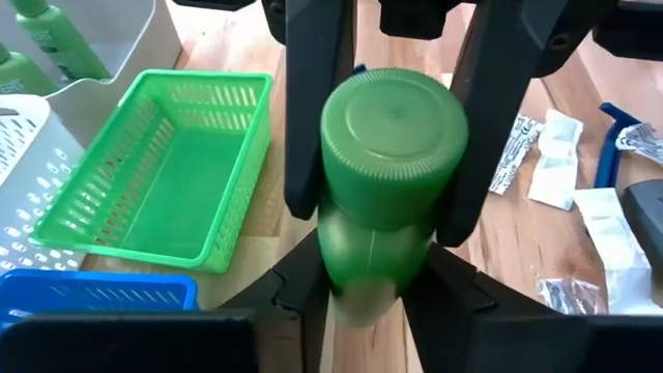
- Edge to edge, how wide is the round cap @ (395, 122)?
- The round cap @ (395, 122): about 21 millimeters.
- Can you tell how far the round cap @ (395, 122) is from the camera?
- Around 48 millimeters.
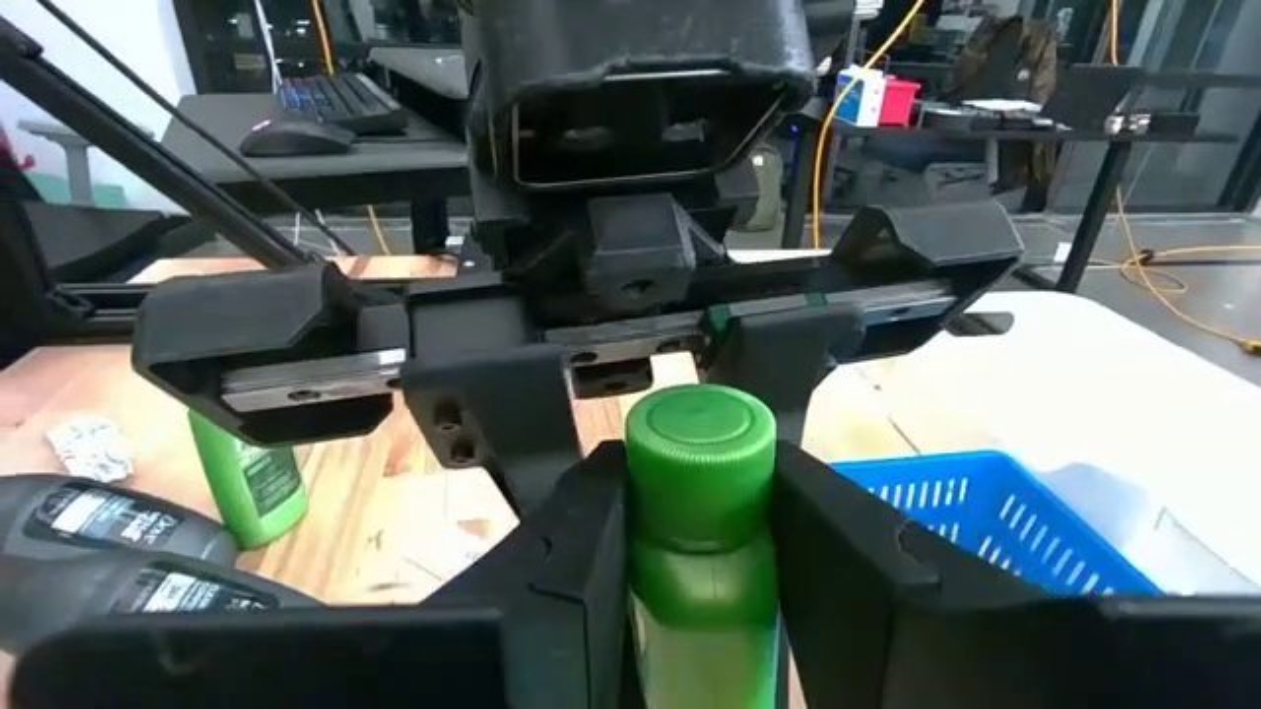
- Edge to edge, how wide is the cap?
- The cap: about 20 millimeters.
- Can you tell how far the green bottle @ (251, 473) is from the camera?
- Around 290 millimeters.
